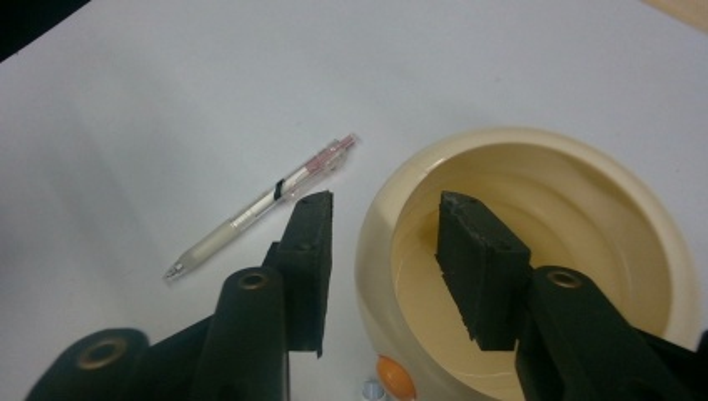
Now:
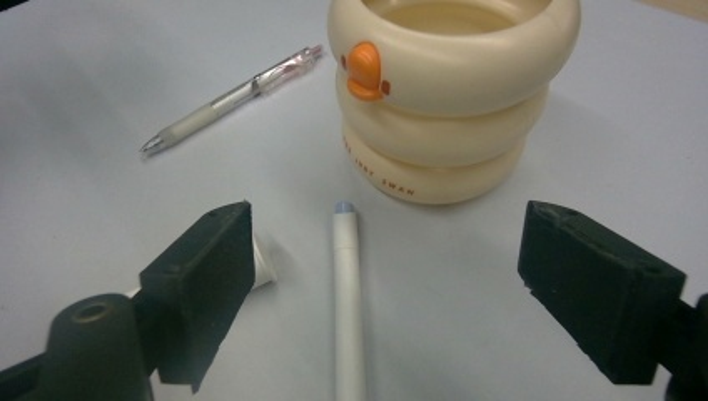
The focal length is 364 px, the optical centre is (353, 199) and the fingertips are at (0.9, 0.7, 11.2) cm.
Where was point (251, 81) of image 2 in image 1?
[273, 189]
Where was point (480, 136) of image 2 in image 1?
out of view
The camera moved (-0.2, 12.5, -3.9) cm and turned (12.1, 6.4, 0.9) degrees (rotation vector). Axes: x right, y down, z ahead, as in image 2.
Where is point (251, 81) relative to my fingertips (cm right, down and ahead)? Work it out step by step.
Match in image 1: (273, 189)
Lens distortion: small
Without the rotation = (273, 189) rotated by (-12.1, -6.4, -0.9) degrees = (228, 269)
Shift in y = 269 - 81 = 188 px
Pixels from centre = 269 - 199 = 70 px
Depth = (focal length * move down - pixels from centre * move ahead) / shift = (364 * 12.5 - 70 * (-3.9)) / 188 = (4550 - (-273)) / 188 = 4823 / 188 = 25.7 cm
Right of the camera = (x - centre x) * depth / focal length = (251 - 353) * 25.7 / 364 = -7.2 cm
Down from the camera = (y - centre y) * depth / focal length = (81 - 199) * 25.7 / 364 = -8.3 cm
Offset = (right, down, depth) - fingertips = (-7.2, -8.3, 25.7) - (0.9, 0.7, 11.2) = (-8.1, -9.0, 14.5) cm
Would closing now pinch that exact spot? no
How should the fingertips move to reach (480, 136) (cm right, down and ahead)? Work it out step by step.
Match in image 1: out of view, so can't triangulate
Depth by eye ~ 15.0 cm
Right of the camera = (x - centre x) * depth / focal length = (480 - 353) * 15.0 / 364 = 5.2 cm
Down from the camera = (y - centre y) * depth / focal length = (136 - 199) * 15.0 / 364 = -2.6 cm
Offset = (right, down, depth) - fingertips = (5.2, -2.6, 15.0) - (0.9, 0.7, 11.2) = (4.3, -3.3, 3.8) cm
Would closing now pinch that exact spot? no
